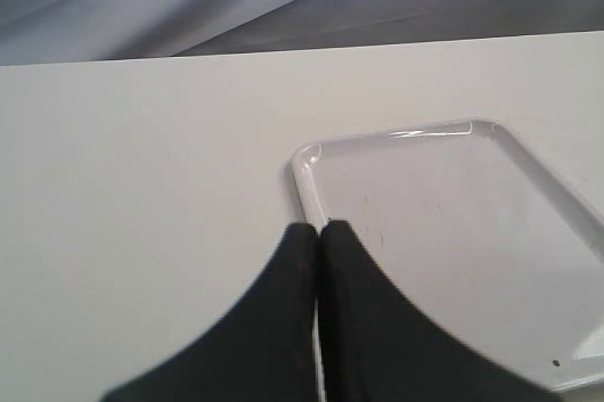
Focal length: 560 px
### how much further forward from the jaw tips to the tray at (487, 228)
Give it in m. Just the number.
0.242

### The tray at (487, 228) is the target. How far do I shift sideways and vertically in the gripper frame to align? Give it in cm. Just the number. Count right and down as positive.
11.8, 12.5

